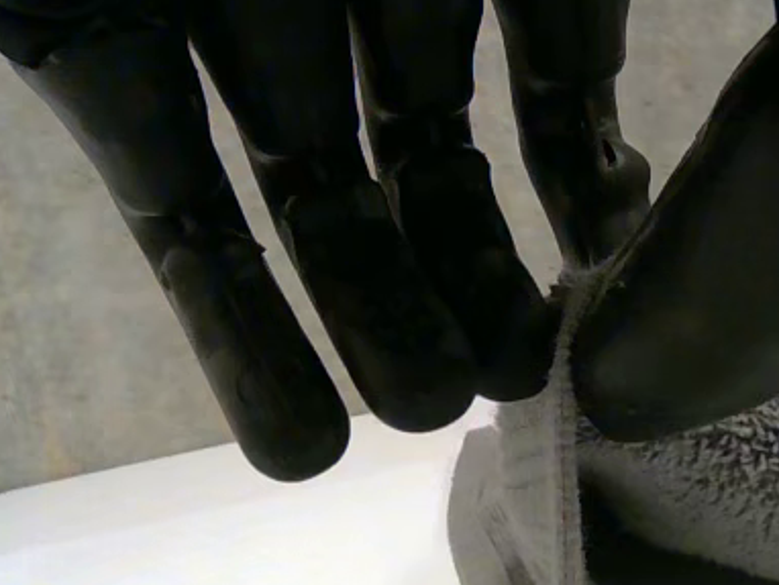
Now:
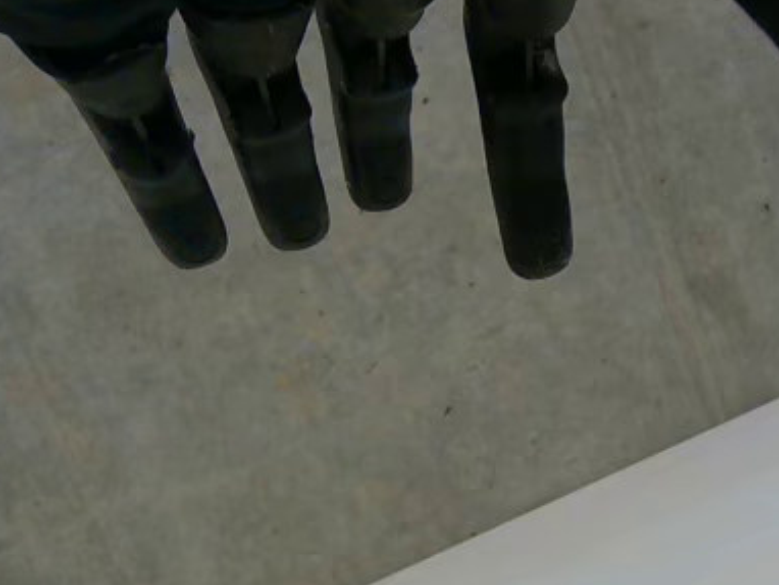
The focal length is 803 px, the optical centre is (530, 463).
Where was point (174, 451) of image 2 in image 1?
[107, 257]
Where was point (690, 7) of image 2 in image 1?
out of view
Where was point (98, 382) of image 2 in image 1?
[38, 167]
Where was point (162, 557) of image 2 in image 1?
[76, 361]
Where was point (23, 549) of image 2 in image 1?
out of view
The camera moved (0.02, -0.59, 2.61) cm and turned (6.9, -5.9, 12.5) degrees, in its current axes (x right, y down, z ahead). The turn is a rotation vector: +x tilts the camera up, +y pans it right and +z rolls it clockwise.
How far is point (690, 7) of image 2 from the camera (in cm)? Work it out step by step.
Same point in image 1: out of view, so can't triangulate
Depth by eye ≈ 62.4 cm
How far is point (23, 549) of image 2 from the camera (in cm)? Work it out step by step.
Same point in image 1: out of view, so can't triangulate
Depth by eye ≈ 56.1 cm
